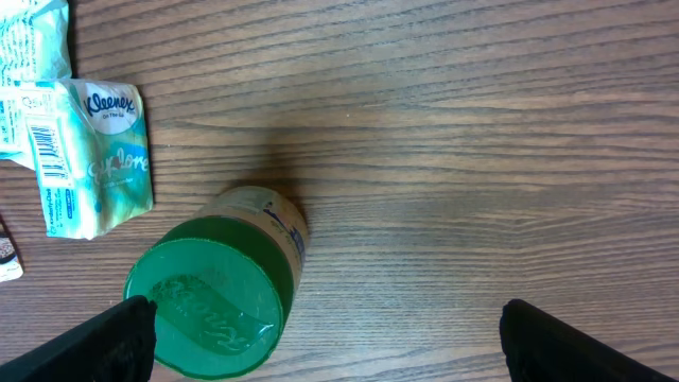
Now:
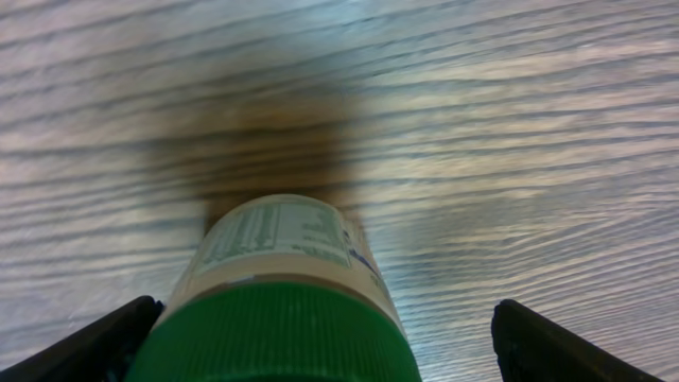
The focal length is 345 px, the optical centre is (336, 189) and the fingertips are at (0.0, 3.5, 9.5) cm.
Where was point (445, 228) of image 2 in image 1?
[474, 206]
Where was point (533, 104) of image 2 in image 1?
[542, 127]
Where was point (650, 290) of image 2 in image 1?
[631, 275]
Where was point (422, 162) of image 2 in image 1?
[463, 159]
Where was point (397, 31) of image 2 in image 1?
[453, 75]
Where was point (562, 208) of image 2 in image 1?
[561, 202]
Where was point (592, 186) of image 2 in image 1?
[584, 188]
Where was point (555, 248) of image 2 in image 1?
[555, 231]
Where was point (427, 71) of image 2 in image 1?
[470, 101]
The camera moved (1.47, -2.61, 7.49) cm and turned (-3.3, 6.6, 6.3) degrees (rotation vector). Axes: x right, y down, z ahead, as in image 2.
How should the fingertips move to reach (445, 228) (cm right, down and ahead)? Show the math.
In image 1: (474, 206)
Lens distortion: small
With the camera's turn undone = (474, 206) rotated by (3.3, -6.6, -6.3) degrees = (430, 173)
Disparity in y = 173 − 228 = -55 px
Pixels from centre = 173 − 189 = -16 px
Depth = (focal length × move down − pixels from centre × move ahead) ÷ disparity = (345 × (-2.61) − (-16) × 7.49) ÷ (-55) = (-900.45 − (-119.84)) ÷ (-55) = -780.61 ÷ (-55) = 14.2 cm
Right of the camera = (x − centre x) × depth ÷ focal length = (445 − 336) × 14.2 ÷ 345 = 4.5 cm
Down from the camera = (y − centre y) × depth ÷ focal length = (228 − 189) × 14.2 ÷ 345 = 1.6 cm
Offset = (right, down, depth) − fingertips = (4.5, 1.6, 14.2) − (0.0, 3.5, 9.5) = (4.5, -1.9, 4.7) cm
Between the fingers? no
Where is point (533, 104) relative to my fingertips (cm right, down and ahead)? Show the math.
In image 1: (542, 127)
Lens distortion: small
With the camera's turn undone = (542, 127) rotated by (3.3, -6.6, -6.3) degrees = (485, 91)
Disparity in x = 485 − 533 = -48 px
Pixels from centre = 485 − 336 = 149 px
Depth = (focal length × move right − pixels from centre × move ahead) ÷ disparity = (345 × 1.47 − 149 × 7.49) ÷ (-48) = (507.15 − 1116.01) ÷ (-48) = -608.86 ÷ (-48) = 12.7 cm
Right of the camera = (x − centre x) × depth ÷ focal length = (533 − 336) × 12.7 ÷ 345 = 7.3 cm
Down from the camera = (y − centre y) × depth ÷ focal length = (104 − 189) × 12.7 ÷ 345 = -3.1 cm
Offset = (right, down, depth) − fingertips = (7.3, -3.1, 12.7) − (0.0, 3.5, 9.5) = (7.3, -6.6, 3.2) cm
Between the fingers? no
